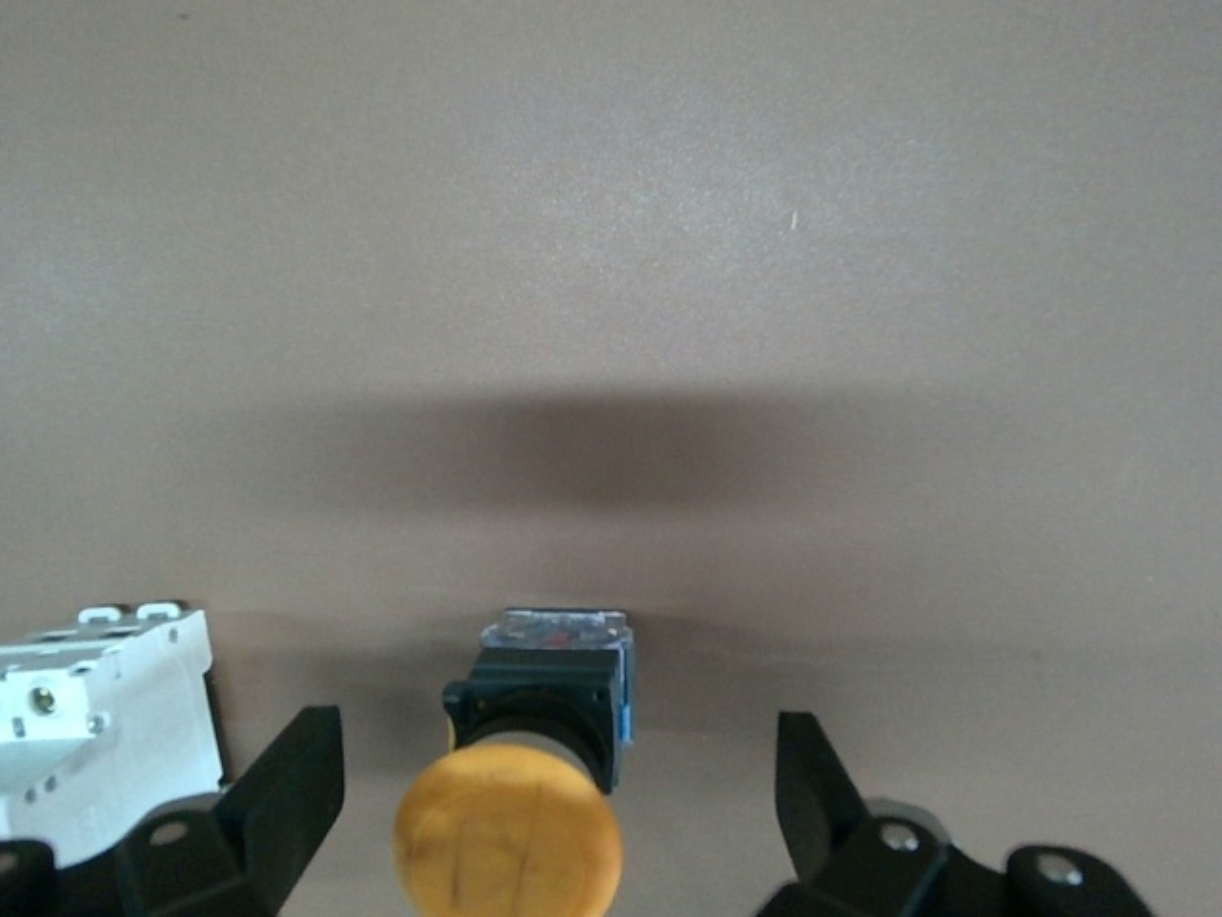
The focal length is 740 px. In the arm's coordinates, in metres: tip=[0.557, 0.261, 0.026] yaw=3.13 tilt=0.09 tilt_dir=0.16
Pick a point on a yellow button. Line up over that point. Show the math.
Yellow button: pixel (506, 831)
Going straight down, the gripper lands at: (567, 730)
Error right in the image ≈ -0.004 m
Error up in the image ≈ 0.006 m (measured parallel to the ground, though from here the point appears below the landing spot)
Image right, in the arm's axes = (cos(yaw), sin(yaw)) = (cos(3.13), sin(3.13)) = (-1.000, 0.012)
Image up, in the arm's axes = (-sin(yaw), cos(yaw)) = (-0.012, -1.000)
Move = error right * image right + error up * image up = -0.004 * (-1.000, 0.012) + 0.006 * (-0.012, -1.000) = (0.004, -0.006) m
New position = tip + move = (0.557, 0.261) + (0.004, -0.006) = (0.561, 0.255) m
Distance to move = sqrt(0.004^2 + (-0.006)^2) = 0.007 m
Lined up already (within 0.02 m)? 0.007 < 0.02, so yes
